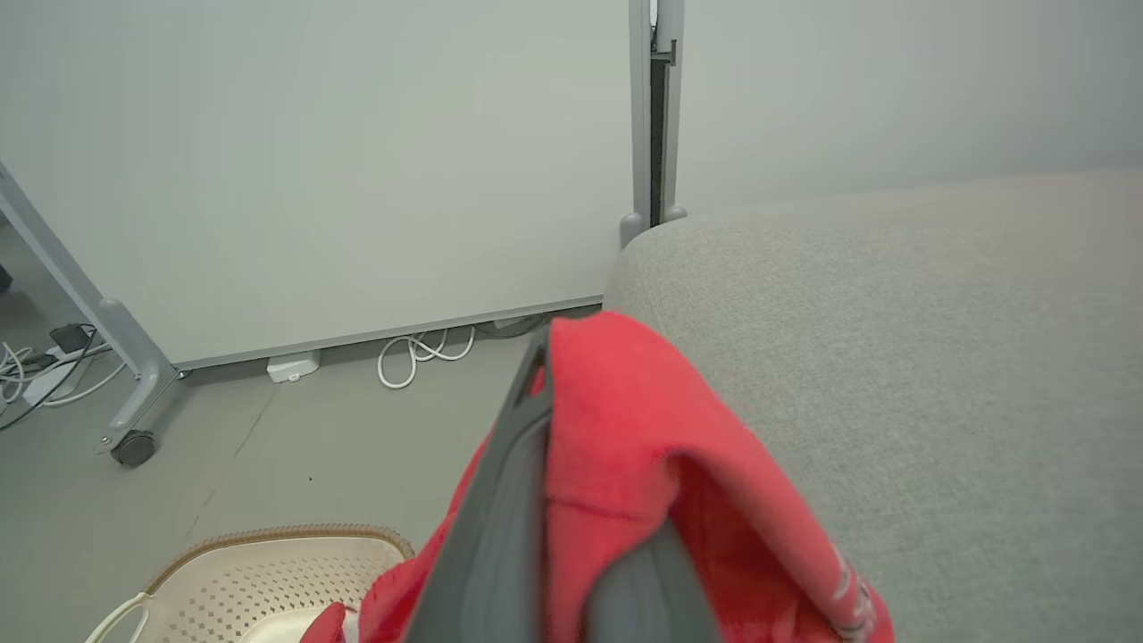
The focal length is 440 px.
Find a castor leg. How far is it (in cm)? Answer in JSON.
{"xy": [135, 446], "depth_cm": 73.5}
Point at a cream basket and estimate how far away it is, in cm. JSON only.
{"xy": [267, 572], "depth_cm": 47.1}
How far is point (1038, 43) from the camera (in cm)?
64.5
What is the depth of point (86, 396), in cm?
92.1
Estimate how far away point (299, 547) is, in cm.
45.1
